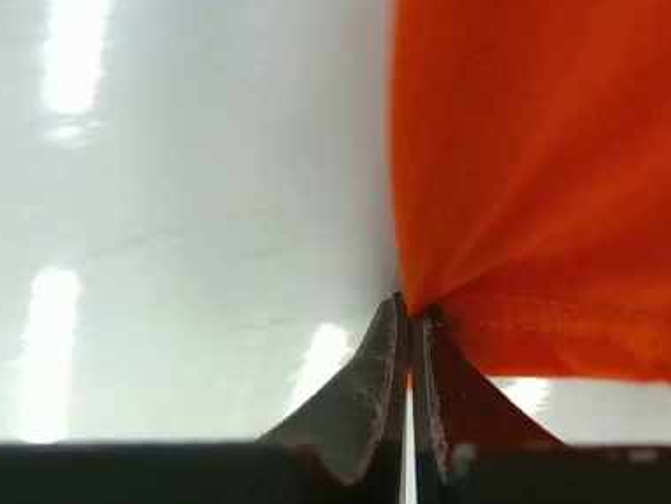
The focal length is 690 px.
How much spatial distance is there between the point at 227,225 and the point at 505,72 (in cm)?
6.4

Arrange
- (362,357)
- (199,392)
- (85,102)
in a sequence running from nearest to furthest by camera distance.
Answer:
1. (362,357)
2. (85,102)
3. (199,392)

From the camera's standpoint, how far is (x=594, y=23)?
0.375 ft

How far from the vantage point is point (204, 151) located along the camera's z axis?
0.449 ft

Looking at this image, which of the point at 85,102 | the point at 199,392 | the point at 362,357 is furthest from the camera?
the point at 199,392

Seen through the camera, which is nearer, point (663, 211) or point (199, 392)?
point (663, 211)

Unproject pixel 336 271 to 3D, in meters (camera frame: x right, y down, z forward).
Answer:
(0.001, 0.004, 0.151)

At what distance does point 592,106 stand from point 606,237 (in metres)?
0.03

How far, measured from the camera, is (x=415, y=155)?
0.13 m

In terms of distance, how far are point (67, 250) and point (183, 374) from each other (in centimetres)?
4.0

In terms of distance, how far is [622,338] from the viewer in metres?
0.15

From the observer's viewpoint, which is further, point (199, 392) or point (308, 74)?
point (199, 392)

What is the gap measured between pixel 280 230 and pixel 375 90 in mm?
37

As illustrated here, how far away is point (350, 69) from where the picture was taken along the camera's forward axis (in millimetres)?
126

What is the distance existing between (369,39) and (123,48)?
4.4cm

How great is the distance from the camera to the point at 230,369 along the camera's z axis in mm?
168

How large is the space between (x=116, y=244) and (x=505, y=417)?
9.6cm

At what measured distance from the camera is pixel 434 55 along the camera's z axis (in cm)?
12.1

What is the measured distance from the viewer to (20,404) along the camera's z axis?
0.581 ft

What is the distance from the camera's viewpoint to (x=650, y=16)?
11.3 cm

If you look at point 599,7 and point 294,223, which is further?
point 294,223

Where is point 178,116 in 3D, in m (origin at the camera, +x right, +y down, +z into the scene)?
(-0.029, -0.026, 0.133)

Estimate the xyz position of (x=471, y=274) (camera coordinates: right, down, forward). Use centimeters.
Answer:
(2.9, 0.5, 14.3)
